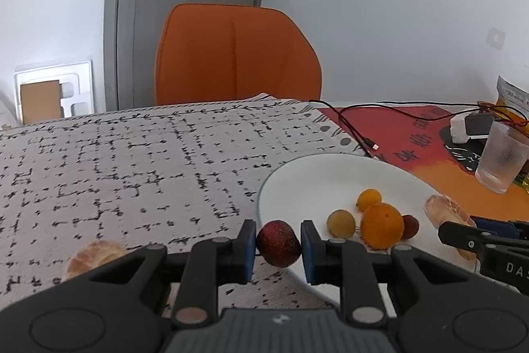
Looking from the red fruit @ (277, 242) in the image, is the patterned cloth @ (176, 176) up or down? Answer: Up.
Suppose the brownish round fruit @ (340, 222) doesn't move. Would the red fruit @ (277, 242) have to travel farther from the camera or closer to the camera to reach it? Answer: Farther.
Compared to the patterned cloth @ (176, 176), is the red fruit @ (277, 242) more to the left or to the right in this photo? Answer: Right.
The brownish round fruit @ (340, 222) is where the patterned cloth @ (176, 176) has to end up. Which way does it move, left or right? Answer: Right.
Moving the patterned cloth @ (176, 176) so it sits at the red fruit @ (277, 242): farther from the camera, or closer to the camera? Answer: Closer.
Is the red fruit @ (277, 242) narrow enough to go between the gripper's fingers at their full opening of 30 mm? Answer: Yes.
